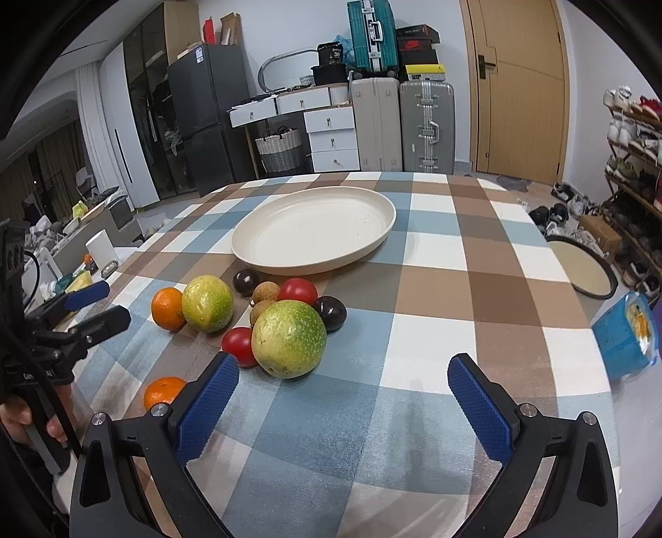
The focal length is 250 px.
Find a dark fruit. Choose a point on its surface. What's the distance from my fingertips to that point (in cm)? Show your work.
Where the fingertips would meet: pixel (345, 356), depth ≈ 12.9 cm
Dark fruit: pixel (332, 311), depth ≈ 18.2 cm
Forward = object depth − fingertip depth = 18.2 − 12.9 = 5.3 cm
Right of the fingertips ≈ -0.9 cm
Down from the fingertips ≈ -1.9 cm
Straight-line distance = √(forward² + right² + down²) = √(5.3² + (-0.9)² + (-1.9)²) = 5.7 cm
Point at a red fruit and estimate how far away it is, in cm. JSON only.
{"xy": [235, 342], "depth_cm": 16.1}
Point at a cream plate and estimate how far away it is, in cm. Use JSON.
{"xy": [313, 230], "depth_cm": 31.0}
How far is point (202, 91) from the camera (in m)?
1.34
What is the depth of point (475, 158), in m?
1.73
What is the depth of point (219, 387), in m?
0.09
